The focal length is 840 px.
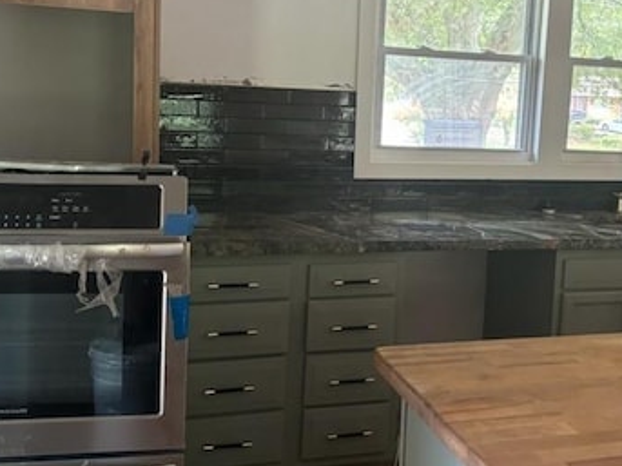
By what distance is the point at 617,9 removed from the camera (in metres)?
3.79

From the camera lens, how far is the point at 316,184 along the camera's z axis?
3481 mm

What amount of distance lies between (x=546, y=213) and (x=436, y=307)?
25.7 inches

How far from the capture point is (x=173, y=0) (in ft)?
10.6

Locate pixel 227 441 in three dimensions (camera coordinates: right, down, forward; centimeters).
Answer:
(-28, 70, 294)

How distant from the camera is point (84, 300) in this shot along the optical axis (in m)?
2.02

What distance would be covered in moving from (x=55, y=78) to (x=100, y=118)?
201mm

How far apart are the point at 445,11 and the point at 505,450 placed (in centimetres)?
268

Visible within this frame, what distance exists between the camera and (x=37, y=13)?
2945mm

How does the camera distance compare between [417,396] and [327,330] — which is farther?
[327,330]

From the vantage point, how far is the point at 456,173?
3.65 m

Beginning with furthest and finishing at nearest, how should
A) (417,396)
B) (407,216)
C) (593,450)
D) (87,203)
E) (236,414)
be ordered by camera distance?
(407,216)
(236,414)
(87,203)
(417,396)
(593,450)

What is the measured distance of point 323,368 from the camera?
118 inches

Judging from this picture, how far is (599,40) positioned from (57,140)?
7.96 ft

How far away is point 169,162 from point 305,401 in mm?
1058

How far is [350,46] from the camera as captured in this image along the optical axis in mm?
3446

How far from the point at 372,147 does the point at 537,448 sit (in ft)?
7.79

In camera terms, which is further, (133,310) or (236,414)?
(236,414)

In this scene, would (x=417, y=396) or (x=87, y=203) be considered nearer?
(x=417, y=396)

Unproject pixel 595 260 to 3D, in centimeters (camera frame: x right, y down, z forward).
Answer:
(109, 11, 314)

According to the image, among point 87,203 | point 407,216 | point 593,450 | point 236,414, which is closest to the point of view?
point 593,450

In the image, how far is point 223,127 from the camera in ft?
11.0

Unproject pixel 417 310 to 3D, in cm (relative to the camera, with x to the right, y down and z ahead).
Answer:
(47, 34, 370)
